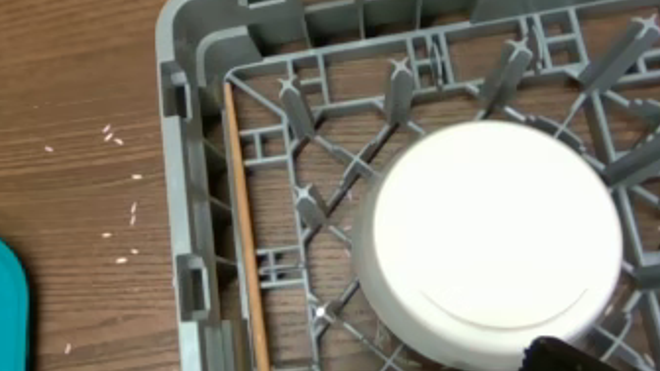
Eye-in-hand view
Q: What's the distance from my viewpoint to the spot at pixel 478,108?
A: About 0.389 meters from the camera.
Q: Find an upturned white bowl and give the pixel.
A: 494,242
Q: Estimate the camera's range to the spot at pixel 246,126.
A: Somewhere near 0.393 meters.
